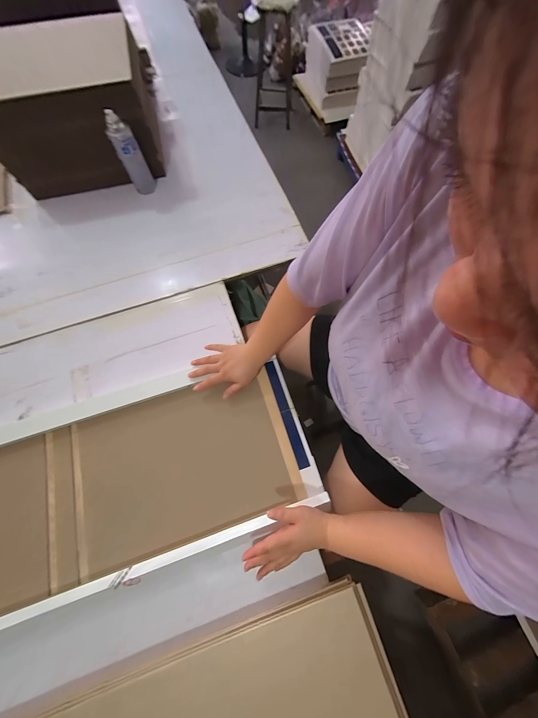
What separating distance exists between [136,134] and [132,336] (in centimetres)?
58.6

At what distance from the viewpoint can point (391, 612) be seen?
1061 mm

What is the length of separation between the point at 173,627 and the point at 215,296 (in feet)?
2.26

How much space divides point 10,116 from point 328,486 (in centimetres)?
122.5

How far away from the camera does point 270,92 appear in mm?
1969

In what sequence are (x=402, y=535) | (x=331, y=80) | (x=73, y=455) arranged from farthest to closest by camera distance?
(x=331, y=80) → (x=73, y=455) → (x=402, y=535)

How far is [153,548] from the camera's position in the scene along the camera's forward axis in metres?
0.47

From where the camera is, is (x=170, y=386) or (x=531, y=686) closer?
(x=170, y=386)

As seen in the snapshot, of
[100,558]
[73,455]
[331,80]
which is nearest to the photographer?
[100,558]

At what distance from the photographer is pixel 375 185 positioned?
21.7 centimetres

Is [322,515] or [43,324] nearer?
[322,515]

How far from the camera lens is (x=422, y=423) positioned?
0.24 metres

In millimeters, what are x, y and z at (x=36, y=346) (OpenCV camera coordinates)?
(-583, -32, 593)

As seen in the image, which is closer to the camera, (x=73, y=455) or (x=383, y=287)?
(x=383, y=287)

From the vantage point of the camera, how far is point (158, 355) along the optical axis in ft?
2.00

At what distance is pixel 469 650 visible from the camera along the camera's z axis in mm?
961

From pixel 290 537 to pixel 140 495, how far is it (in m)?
0.33

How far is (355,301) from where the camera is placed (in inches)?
10.75

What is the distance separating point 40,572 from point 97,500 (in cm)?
14.3

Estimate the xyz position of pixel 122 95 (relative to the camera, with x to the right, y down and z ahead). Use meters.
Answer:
(-0.372, -0.669, 0.600)

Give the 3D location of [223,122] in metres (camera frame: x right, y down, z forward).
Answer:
(-0.163, -0.859, 0.857)

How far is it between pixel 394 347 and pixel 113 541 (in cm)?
62.4

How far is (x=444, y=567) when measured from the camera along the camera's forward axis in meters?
0.33
